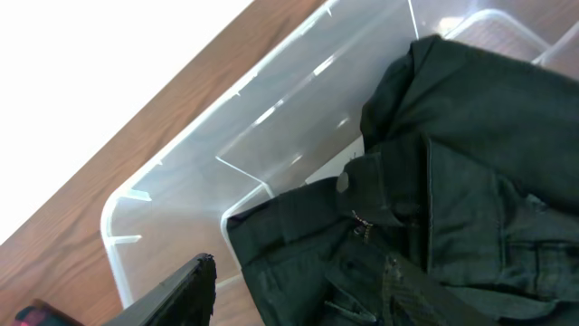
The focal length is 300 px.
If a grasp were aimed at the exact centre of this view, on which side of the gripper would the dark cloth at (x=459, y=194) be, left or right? right
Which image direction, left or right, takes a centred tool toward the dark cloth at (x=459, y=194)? right
